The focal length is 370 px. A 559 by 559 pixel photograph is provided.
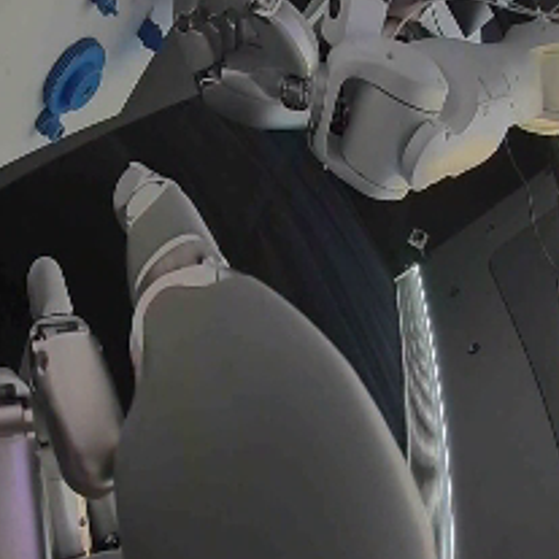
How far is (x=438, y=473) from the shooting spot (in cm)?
160.1

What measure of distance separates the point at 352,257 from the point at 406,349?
61.4 centimetres

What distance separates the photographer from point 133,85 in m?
0.39

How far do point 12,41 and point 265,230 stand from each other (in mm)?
1232

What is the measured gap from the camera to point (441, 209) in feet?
9.18

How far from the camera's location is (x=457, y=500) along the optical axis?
1453mm

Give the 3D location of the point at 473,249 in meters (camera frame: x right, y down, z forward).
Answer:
(1.411, -0.192, 2.556)

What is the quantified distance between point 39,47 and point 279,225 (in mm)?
1324

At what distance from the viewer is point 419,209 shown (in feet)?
9.23

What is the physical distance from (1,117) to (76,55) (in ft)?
0.22

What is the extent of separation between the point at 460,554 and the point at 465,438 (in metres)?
0.47

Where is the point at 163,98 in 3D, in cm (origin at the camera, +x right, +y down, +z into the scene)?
(-16.6, -22.9, 52.6)

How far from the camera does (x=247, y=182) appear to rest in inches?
55.86

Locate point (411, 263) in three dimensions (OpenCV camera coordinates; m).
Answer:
(1.054, -0.115, 2.910)

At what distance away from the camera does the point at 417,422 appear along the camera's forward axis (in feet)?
6.20

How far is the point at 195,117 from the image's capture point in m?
1.30

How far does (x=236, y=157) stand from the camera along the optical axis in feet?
4.69
